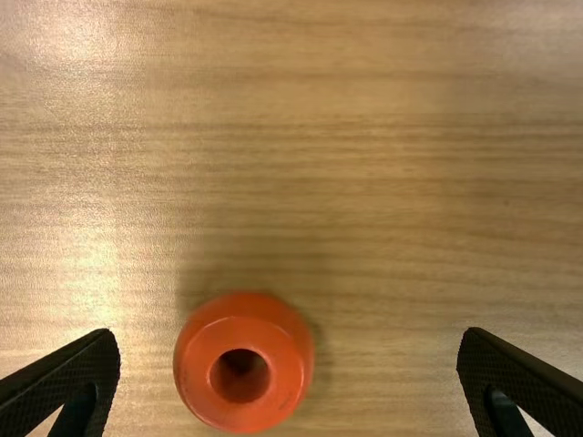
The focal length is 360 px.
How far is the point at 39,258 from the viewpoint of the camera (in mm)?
119

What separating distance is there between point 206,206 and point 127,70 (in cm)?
5.1

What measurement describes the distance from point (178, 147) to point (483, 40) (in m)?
0.108

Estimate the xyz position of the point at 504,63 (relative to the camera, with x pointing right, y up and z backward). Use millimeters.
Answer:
(74, 53, -118)

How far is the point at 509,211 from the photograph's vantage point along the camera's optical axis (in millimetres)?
122

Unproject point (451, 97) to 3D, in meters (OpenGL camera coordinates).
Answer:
(0.056, 0.041, -0.118)

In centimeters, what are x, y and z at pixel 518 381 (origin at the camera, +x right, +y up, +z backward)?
(4.7, -3.2, -7.0)

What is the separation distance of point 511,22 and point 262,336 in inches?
5.11

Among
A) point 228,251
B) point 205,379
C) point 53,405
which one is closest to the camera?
point 53,405

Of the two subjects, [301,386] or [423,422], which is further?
[423,422]

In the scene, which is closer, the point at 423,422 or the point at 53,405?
the point at 53,405

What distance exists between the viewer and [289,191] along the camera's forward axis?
119 millimetres

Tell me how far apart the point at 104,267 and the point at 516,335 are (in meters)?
0.147

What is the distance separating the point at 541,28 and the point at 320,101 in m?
0.078

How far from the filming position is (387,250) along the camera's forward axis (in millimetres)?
122

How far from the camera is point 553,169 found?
12.1cm

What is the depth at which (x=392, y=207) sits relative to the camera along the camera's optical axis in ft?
0.396

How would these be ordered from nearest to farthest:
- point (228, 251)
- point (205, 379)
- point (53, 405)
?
point (53, 405) < point (205, 379) < point (228, 251)

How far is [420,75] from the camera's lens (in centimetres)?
11.8

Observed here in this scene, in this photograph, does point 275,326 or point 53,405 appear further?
point 275,326

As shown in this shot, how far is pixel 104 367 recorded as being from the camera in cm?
8.9

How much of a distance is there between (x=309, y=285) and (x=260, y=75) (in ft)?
0.238

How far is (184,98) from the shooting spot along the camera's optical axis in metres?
0.116
